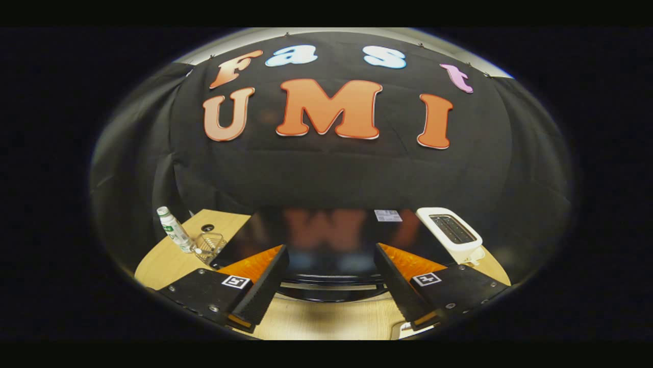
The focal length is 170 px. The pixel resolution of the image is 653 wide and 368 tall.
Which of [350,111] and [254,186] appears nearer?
[350,111]

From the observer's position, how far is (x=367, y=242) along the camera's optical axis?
0.28 meters

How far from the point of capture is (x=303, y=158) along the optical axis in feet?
2.07

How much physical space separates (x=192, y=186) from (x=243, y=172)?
42.9cm

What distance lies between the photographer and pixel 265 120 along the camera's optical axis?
587 millimetres

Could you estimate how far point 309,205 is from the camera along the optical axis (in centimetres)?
69.8

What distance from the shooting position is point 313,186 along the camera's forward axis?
26.25 inches

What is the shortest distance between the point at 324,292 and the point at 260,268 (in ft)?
0.91

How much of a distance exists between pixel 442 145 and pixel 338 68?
0.56 meters

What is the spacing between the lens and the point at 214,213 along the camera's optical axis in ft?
2.28

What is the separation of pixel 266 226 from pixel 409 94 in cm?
71.0

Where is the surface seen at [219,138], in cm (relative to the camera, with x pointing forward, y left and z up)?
(62.8, 52.7, 28.1)

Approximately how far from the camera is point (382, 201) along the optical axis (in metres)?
0.67

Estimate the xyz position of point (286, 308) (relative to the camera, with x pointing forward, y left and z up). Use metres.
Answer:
(0.278, 0.100, -0.306)

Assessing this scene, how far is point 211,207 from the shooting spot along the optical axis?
762 mm

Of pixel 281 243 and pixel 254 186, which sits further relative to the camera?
pixel 254 186

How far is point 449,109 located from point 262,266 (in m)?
0.83

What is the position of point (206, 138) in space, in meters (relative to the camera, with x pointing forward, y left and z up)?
(0.631, 0.625, 0.303)

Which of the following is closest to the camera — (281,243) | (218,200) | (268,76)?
(281,243)

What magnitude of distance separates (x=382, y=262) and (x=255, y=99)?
2.491ft

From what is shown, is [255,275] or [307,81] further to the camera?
[307,81]

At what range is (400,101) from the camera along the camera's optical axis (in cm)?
52.0

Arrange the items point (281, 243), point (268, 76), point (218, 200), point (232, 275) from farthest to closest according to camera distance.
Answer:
point (218, 200) > point (268, 76) > point (281, 243) > point (232, 275)
